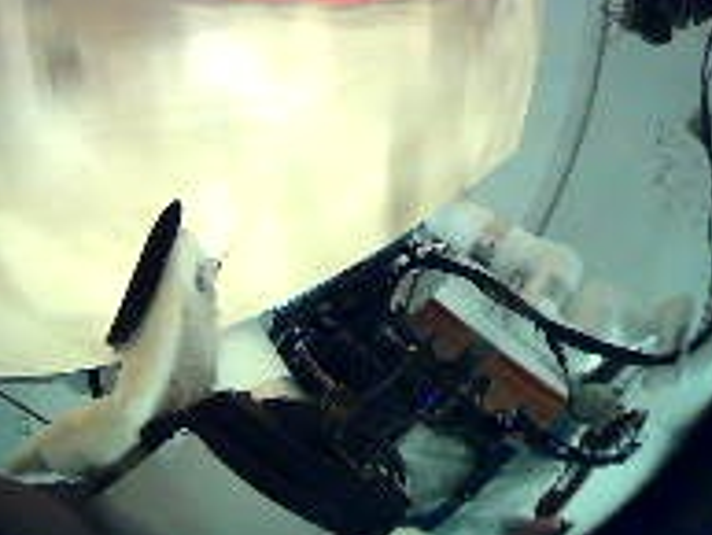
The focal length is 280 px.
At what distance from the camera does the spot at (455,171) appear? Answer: Approximately 46.6 centimetres
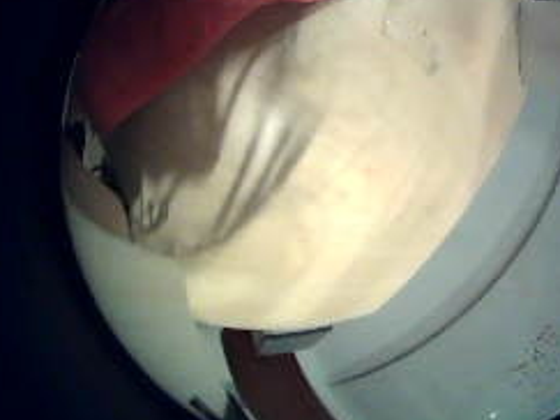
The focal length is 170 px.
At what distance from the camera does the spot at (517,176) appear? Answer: Approximately 20.7 centimetres
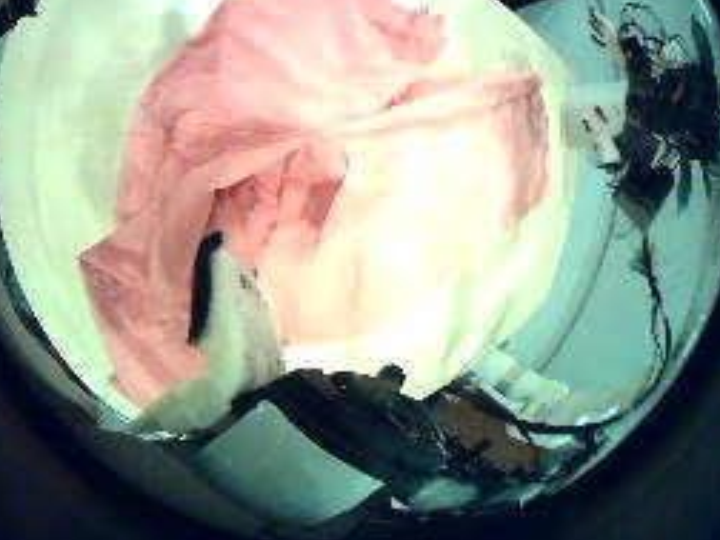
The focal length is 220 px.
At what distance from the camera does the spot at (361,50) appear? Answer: Approximately 9.4 centimetres
